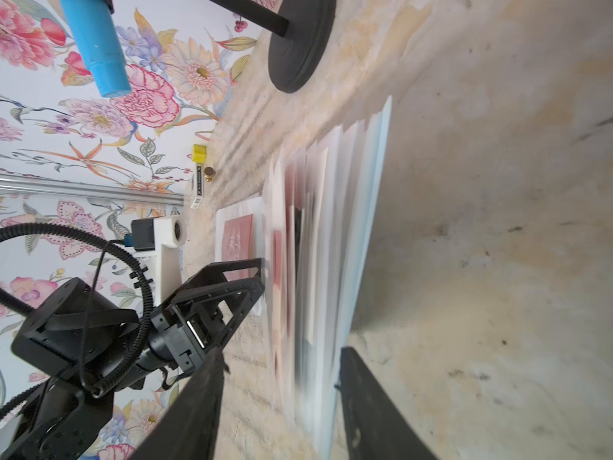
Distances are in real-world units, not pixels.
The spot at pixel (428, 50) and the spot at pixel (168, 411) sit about 21.6 centimeters from each other.
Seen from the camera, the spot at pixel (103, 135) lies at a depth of 53.0 centimeters.
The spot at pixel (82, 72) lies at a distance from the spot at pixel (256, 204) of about 37.3 centimeters.
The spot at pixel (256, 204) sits 36.2 centimeters from the camera.
